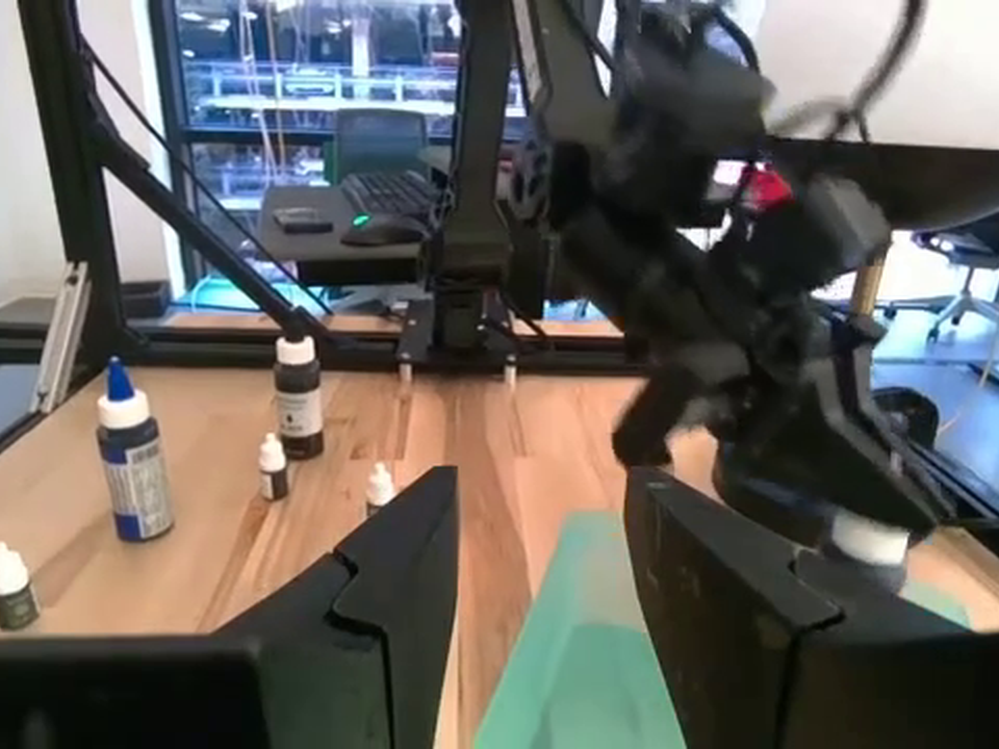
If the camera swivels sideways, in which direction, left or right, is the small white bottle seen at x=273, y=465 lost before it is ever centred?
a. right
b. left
a
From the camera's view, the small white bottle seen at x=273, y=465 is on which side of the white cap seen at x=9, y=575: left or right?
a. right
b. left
a
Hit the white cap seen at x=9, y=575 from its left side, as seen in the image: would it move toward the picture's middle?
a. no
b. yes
b
